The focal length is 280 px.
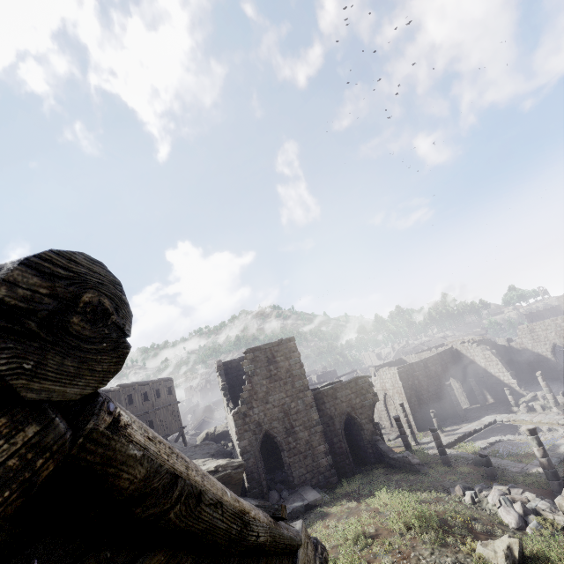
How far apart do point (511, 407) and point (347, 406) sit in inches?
731

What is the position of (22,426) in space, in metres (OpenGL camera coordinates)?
(-0.64, -0.36, -0.70)

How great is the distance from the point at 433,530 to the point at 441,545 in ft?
2.76

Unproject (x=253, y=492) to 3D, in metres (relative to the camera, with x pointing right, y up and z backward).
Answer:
(-1.83, -13.42, -18.00)

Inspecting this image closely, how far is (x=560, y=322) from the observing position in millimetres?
33719

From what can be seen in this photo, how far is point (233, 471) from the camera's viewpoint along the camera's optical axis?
16719 millimetres

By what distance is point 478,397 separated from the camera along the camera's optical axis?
1234 inches

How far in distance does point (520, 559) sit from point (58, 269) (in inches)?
589

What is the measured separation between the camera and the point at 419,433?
2875 cm

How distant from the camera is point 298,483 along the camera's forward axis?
1886 cm

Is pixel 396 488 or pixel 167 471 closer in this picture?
pixel 167 471

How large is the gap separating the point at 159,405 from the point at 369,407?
21.5m

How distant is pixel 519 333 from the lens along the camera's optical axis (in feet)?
124

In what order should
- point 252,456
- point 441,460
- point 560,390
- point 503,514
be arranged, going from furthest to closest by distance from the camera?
point 560,390 > point 441,460 > point 252,456 > point 503,514

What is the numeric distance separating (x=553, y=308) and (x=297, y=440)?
69840 mm

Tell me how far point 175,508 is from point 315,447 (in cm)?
2165

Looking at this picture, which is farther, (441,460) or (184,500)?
(441,460)

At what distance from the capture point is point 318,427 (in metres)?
20.4

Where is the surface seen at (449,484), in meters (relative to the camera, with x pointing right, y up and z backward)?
(9.71, -11.70, -16.31)

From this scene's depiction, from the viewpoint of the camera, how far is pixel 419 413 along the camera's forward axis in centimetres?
3114

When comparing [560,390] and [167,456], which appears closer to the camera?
[167,456]

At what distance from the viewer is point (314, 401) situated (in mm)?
21062

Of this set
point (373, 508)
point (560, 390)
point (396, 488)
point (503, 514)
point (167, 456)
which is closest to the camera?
point (167, 456)
